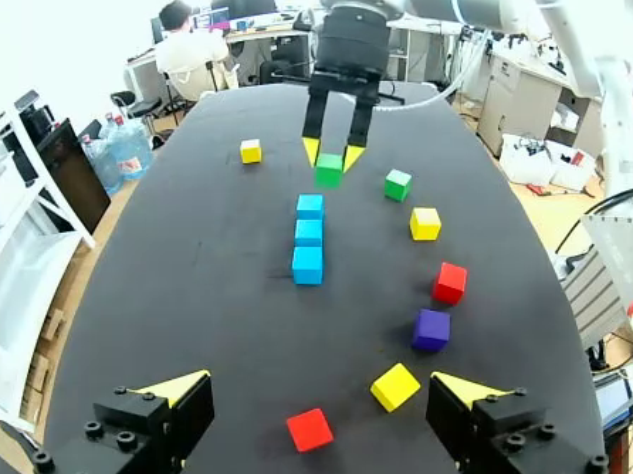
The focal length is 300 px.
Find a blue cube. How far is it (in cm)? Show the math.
Pixel: (307, 257)
Edges: (307, 247), (307, 284)
Size in the image = 284 - 247 = 37 px
True size ≈ 4.0 cm
Distance from the camera = focal length * true size / size in the image = 300 * 4.0 / 37 = 32.4 cm
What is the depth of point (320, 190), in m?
0.43
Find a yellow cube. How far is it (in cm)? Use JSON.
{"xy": [395, 385], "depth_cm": 23.6}
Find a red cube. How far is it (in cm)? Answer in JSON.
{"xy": [310, 430], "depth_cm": 21.7}
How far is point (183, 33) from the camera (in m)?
1.40
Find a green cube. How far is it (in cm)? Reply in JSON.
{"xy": [398, 182], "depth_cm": 39.4}
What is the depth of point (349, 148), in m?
0.32
